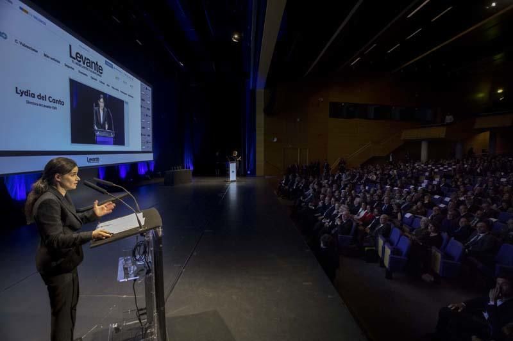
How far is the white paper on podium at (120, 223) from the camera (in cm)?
129.9
